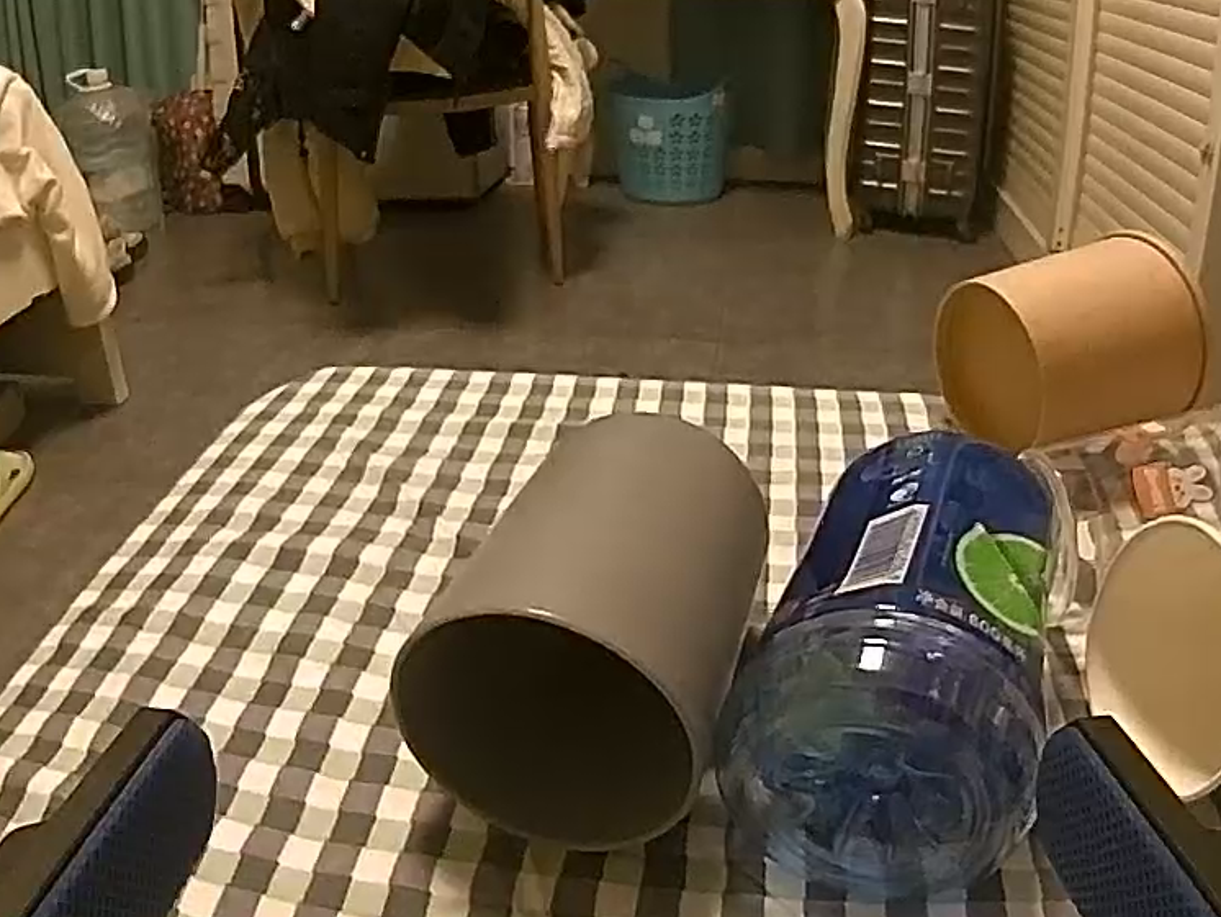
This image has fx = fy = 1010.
Input: Is the brown paper cup near (x=1090, y=338) closer to the camera or farther from it than the blue plastic bottle?
Options: closer | farther
Output: farther
Input: Is the grey cup near (x=563, y=677) narrower than 30 mm or not?
Options: No | Yes
Output: No
Input: To end up at the brown paper cup near (x=1090, y=338), should the grey cup near (x=563, y=677) be nudged left or right?
Options: right | left
Output: right
Input: If the grey cup near (x=563, y=677) were picked up and set down at the blue plastic bottle, which way would it have moved across the image: left or right?
Options: left | right
Output: right
